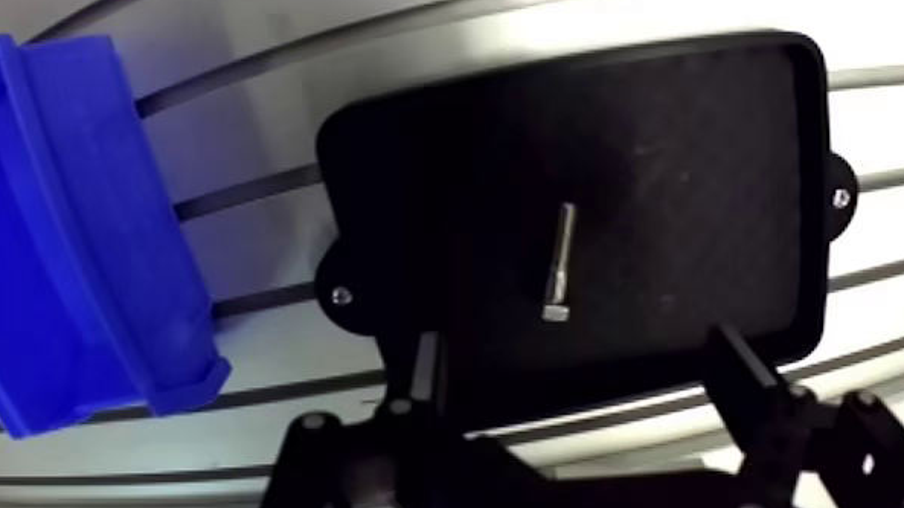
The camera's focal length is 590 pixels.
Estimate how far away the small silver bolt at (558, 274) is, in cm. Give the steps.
Physical span ~ 4.7 cm
Endpoints: (555, 321), (563, 202)
Span in pixels = sqrt((563 - 555)**2 + (321 - 202)**2) = 119 px
Depth = focal length * physical span / span in pixels = 590 * 4.7 / 119 = 23.3 cm
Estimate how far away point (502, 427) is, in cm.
26.6
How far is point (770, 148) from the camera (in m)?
0.217
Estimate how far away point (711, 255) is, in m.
0.238
